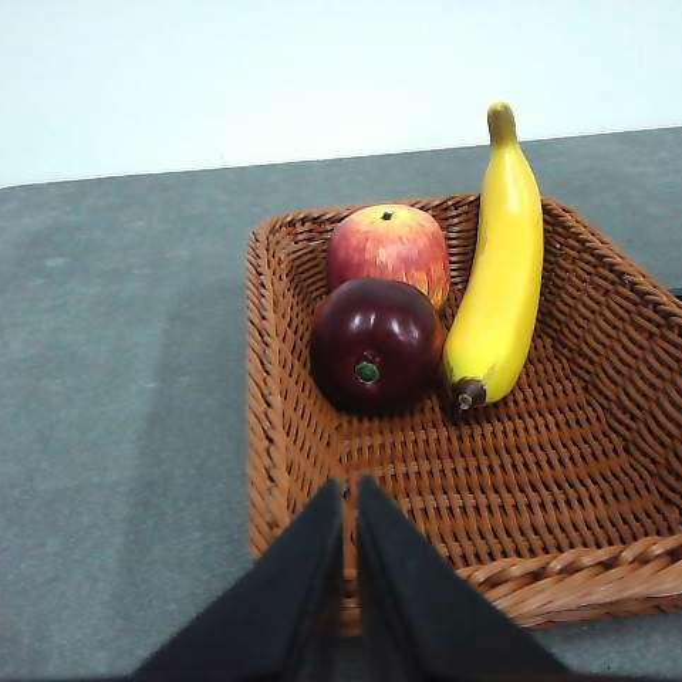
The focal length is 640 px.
<question>To keep a tool well away from the banana, on which side of the glossy dark purple-brown fruit @ 378,327 should it wait, left or right in the image?</question>
<answer>left</answer>
<question>Moving a pointer leftward across the image, is the glossy dark purple-brown fruit @ 378,327 reached after the banana?</question>
<answer>yes</answer>
<question>Which of the banana or the red apple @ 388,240 has the larger y coordinate if y increases upward in the image?</question>
<answer>the red apple</answer>
